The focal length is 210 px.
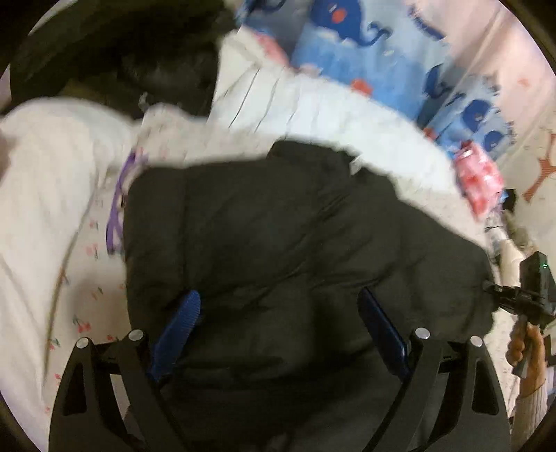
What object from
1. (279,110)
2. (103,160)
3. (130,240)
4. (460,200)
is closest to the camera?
(130,240)

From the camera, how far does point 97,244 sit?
0.475 feet

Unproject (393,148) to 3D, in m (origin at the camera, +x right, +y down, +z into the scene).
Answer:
(0.305, -0.224, 0.474)

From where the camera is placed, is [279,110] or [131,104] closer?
[131,104]

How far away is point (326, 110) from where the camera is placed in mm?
437

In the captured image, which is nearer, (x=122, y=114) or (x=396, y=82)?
(x=122, y=114)

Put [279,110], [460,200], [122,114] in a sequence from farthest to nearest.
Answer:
[460,200] > [279,110] > [122,114]

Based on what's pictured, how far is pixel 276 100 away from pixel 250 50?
0.199m

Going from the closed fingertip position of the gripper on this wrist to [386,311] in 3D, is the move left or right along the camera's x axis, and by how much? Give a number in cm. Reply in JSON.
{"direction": "right", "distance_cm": 5.0}

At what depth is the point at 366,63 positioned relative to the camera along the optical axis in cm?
52.2

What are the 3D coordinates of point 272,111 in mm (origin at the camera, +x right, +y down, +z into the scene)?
(-12, -245, 381)

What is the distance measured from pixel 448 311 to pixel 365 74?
0.763m

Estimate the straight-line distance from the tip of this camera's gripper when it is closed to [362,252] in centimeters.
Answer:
10.4

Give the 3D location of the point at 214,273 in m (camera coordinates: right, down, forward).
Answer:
(-0.048, 0.030, 0.154)

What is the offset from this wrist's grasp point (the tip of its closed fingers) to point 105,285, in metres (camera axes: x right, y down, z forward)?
(-0.146, 0.010, 0.002)

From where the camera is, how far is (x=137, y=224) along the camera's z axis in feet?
0.485

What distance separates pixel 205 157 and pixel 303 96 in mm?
316

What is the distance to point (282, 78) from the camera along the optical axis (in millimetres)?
441

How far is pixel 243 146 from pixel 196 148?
0.073 meters

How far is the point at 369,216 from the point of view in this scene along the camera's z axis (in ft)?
0.733

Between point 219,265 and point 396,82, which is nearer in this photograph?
point 219,265

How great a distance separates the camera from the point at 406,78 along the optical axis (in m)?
0.546

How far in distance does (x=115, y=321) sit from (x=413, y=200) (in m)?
0.517

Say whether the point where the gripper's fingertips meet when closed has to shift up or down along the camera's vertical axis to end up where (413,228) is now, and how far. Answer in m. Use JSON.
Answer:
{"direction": "up", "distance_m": 0.041}

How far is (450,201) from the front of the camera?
479 mm

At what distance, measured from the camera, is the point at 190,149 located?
0.263m

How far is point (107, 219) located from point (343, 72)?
0.774 meters
